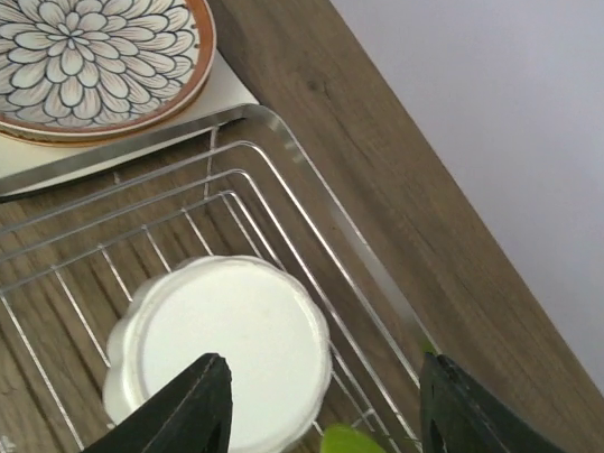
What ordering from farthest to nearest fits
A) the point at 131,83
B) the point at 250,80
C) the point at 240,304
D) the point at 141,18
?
the point at 250,80 > the point at 141,18 > the point at 131,83 > the point at 240,304

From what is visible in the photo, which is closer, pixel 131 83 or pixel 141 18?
pixel 131 83

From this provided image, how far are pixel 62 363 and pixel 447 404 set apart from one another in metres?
0.28

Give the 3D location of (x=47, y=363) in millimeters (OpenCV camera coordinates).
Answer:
(-158, 85, 277)

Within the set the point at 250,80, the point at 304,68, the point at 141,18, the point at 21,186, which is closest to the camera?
the point at 21,186

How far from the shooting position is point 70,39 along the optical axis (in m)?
0.33

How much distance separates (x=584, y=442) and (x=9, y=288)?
49.2 centimetres

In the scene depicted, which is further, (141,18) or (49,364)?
(141,18)

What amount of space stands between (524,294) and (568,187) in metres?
0.12

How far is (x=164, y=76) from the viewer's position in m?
0.34

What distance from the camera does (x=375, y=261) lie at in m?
0.26

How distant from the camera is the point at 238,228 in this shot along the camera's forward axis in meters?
0.36

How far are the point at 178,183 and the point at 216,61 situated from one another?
119 millimetres

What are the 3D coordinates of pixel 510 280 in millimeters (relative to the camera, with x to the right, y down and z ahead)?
(214, 56, 439)

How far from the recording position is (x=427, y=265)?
409mm

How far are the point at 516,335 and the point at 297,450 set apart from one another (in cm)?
24.2

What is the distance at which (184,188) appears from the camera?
0.34 meters

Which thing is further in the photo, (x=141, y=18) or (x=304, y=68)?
(x=304, y=68)

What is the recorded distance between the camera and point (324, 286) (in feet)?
1.19

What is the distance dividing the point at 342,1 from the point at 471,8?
16.7 centimetres

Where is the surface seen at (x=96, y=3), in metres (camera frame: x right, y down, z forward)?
(-0.164, -0.178, 0.352)

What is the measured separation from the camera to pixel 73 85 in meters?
0.32

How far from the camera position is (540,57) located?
345 mm
